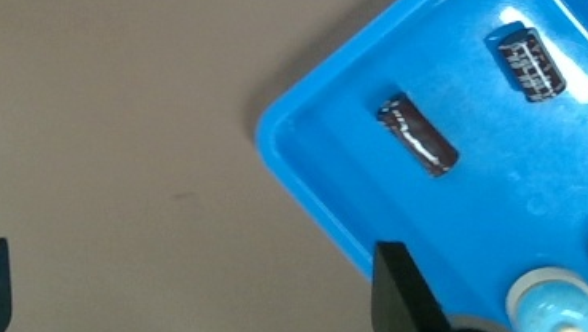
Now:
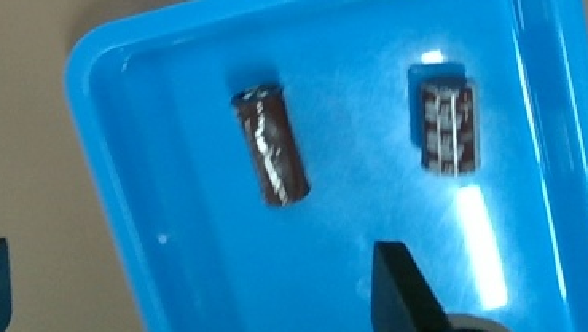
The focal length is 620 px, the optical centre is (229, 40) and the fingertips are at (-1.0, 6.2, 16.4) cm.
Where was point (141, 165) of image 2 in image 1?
[333, 189]
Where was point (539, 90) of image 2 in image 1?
[582, 13]
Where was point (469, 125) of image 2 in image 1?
[544, 59]
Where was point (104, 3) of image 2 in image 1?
[259, 94]
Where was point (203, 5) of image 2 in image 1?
[329, 64]
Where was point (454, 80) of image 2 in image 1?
[519, 34]
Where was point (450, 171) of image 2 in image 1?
[549, 96]
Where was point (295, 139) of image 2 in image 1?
[431, 123]
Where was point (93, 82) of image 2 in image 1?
[278, 147]
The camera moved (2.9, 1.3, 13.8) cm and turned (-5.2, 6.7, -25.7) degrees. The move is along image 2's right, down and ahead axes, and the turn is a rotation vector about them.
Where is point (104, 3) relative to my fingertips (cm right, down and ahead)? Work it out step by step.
Same point in image 1: (259, 94)
Lens distortion: small
With the camera's turn undone = (259, 94) rotated by (5.2, -6.7, 25.7) degrees = (175, 31)
Shift in x = 175 - 104 = 71 px
Pixels from centre = 175 - 229 = -54 px
Depth = (focal length * move right - pixels from centre * move ahead) / shift = (620 * 2.9 - (-54) * 13.8) / 71 = (1798 - (-745.2)) / 71 = 2543.2 / 71 = 35.8 cm
Right of the camera = (x - centre x) * depth / focal length = (104 - 229) * 35.8 / 620 = -7.2 cm
Down from the camera = (y - centre y) * depth / focal length = (3 - 40) * 35.8 / 620 = -2.1 cm
From the fingertips = (right, down, depth) - fingertips = (-7.2, -2.1, 35.8) - (-1.0, 6.2, 16.4) = (-6.2, -8.3, 19.4) cm
Would closing now pinch that exact spot? no
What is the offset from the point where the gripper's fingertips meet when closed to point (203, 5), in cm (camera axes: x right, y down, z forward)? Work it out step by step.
Same point in image 1: (329, 64)
Lens distortion: small
With the camera's turn undone = (329, 64) rotated by (5.2, -6.7, 25.7) degrees = (250, 34)
Shift in x = 250 - 203 = 47 px
Pixels from centre = 250 - 229 = 21 px
Depth = (focal length * move right - pixels from centre * move ahead) / shift = (620 * 2.9 - 21 * 13.8) / 47 = (1798 - 289.8) / 47 = 1508.2 / 47 = 32.1 cm
Right of the camera = (x - centre x) * depth / focal length = (203 - 229) * 32.1 / 620 = -1.3 cm
Down from the camera = (y - centre y) * depth / focal length = (5 - 40) * 32.1 / 620 = -1.8 cm
From the fingertips = (right, down, depth) - fingertips = (-1.3, -1.8, 32.1) - (-1.0, 6.2, 16.4) = (-0.3, -8.0, 15.7) cm
Would closing now pinch that exact spot? no
